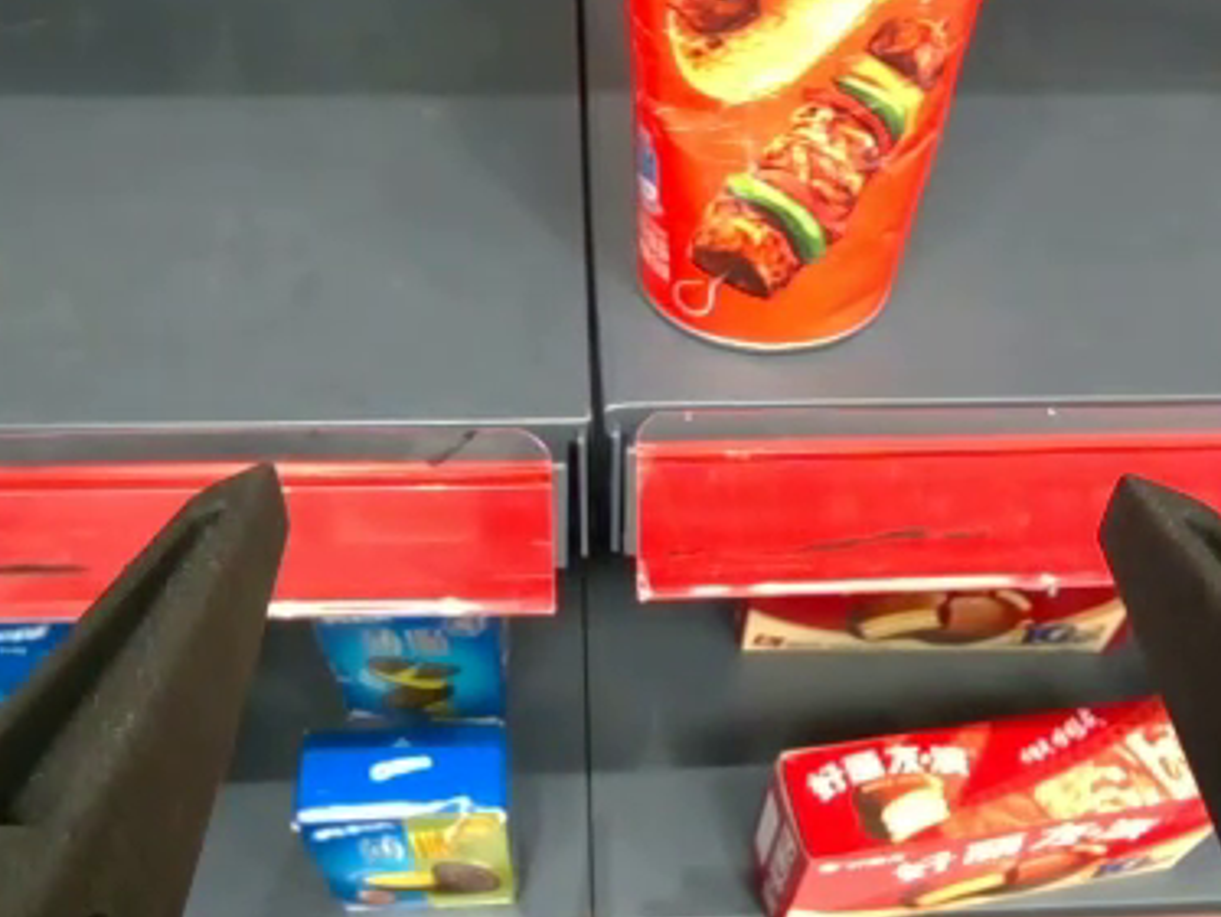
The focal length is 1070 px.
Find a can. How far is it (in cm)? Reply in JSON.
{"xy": [794, 44], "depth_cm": 21.0}
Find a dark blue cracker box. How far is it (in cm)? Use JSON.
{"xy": [403, 788], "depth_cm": 49.3}
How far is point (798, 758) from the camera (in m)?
0.533
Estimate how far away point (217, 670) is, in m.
0.102
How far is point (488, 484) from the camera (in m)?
0.253
